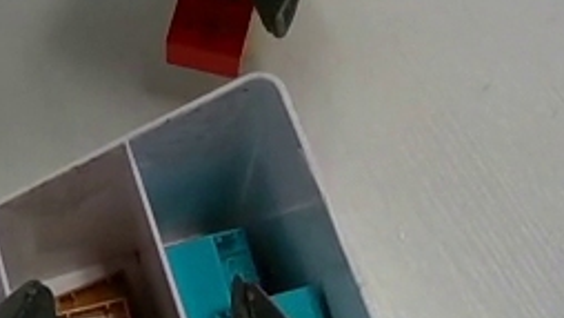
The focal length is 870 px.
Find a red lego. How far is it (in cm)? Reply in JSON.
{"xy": [209, 25], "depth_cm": 35.7}
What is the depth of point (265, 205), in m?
0.30
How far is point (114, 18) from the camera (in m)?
0.42
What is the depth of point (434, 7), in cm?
42.8
